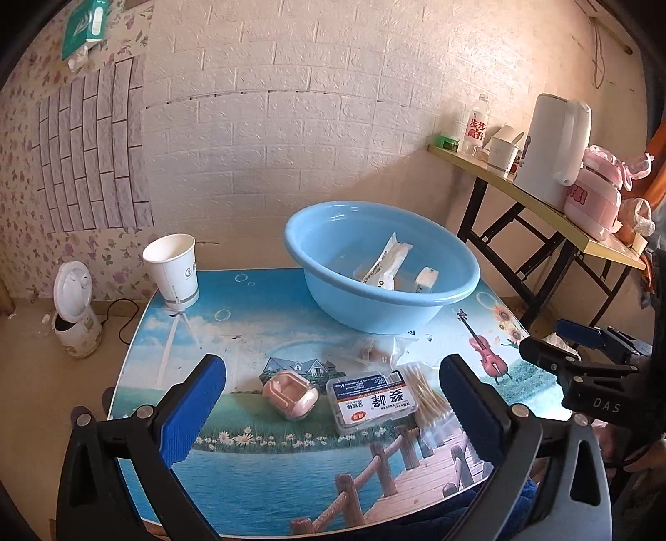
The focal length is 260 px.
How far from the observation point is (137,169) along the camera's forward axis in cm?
57.2

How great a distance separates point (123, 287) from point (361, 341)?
42.29 inches

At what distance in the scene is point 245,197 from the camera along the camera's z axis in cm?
71.6

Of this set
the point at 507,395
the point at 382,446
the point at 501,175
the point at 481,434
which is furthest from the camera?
the point at 501,175

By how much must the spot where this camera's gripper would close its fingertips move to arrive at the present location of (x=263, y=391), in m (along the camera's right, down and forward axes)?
(-0.062, 0.064, 0.080)

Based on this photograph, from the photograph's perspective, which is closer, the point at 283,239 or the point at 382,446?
the point at 382,446

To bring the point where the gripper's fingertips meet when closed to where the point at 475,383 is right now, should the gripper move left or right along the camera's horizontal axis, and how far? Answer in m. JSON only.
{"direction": "right", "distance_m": 0.052}

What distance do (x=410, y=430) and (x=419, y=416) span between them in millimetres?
17

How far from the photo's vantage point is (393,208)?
16.47 inches

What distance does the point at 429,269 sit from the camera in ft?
1.072

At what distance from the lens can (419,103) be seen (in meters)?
0.597

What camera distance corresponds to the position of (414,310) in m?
0.260

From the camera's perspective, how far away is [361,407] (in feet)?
0.674

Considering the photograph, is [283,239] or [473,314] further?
[473,314]

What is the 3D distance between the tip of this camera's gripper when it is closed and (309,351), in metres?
0.159

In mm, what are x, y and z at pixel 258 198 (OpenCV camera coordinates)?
(-224, -255, 726)

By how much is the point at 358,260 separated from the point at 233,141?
514 mm

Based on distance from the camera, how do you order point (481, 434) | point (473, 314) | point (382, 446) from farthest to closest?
1. point (473, 314)
2. point (382, 446)
3. point (481, 434)

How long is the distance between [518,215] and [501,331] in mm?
504

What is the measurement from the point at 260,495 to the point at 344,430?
94mm

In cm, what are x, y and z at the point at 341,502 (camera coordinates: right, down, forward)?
(0.7, 17.9, 15.1)

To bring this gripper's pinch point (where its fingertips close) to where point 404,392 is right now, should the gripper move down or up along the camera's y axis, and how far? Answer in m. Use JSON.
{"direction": "down", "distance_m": 0.070}

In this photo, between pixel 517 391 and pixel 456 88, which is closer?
pixel 517 391

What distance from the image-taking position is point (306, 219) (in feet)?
1.165

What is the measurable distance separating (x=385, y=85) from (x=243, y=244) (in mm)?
673

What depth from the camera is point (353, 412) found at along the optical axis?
20.0cm

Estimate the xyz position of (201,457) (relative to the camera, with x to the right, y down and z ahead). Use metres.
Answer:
(-0.115, 0.153, 0.164)
